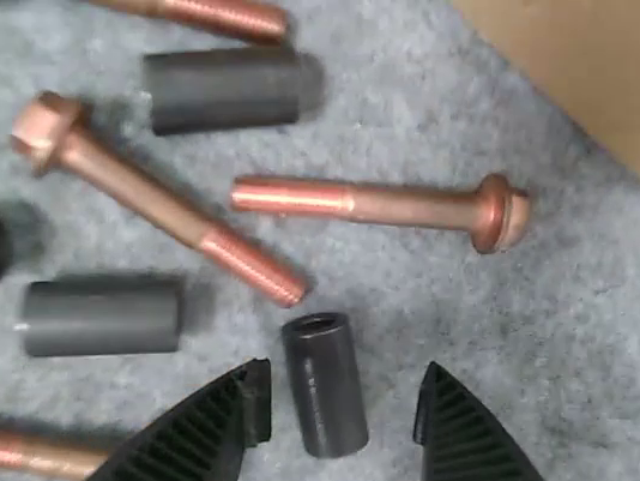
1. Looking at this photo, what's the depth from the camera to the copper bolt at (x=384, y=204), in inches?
5.4 in.
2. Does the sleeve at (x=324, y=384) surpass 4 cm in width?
No.
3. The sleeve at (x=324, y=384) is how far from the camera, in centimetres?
13.4 cm.
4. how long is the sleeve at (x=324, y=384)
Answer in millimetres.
37 mm.
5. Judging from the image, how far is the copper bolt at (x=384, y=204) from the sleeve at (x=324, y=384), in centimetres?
4.8 cm.
